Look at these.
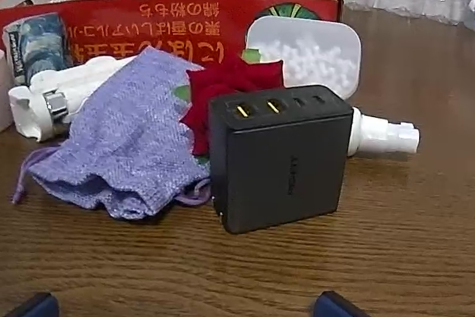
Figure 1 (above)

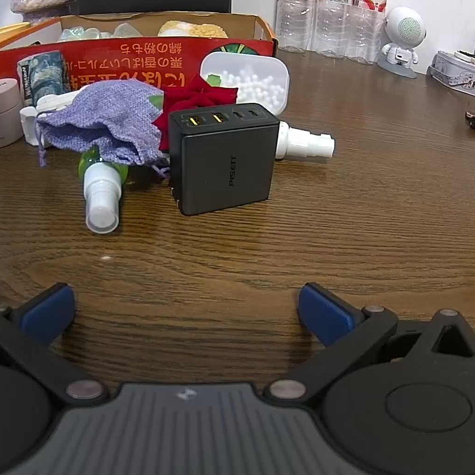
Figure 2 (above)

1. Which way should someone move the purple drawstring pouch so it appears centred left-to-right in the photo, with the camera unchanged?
Right
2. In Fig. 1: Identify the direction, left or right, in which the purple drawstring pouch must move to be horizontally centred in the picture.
Right
